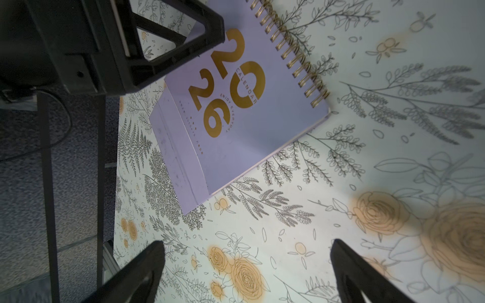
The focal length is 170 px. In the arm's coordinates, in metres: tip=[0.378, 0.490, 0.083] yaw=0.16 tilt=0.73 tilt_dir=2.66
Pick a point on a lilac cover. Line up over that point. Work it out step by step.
Lilac cover: pixel (265, 126)
Spot straight below the gripper: (289, 211)
Gap right in the picture ≈ -0.021 m
Gap up in the picture ≈ 0.069 m
Picture right, in the arm's axes = (cos(yaw), sin(yaw)) = (cos(0.16), sin(0.16)) = (0.987, 0.159)
Picture up, in the arm's axes = (-sin(yaw), cos(yaw)) = (-0.159, 0.987)
Move = gap right * picture right + gap up * picture up = -0.021 * (0.987, 0.159) + 0.069 * (-0.159, 0.987) = (-0.032, 0.065) m
New position = tip + move = (0.378, 0.490) + (-0.032, 0.065) = (0.346, 0.555) m
Length of the move = sqrt((-0.032)^2 + 0.065^2) = 0.072 m
Already lined up (within 0.02 m)? 0.072 >= 0.02, so no
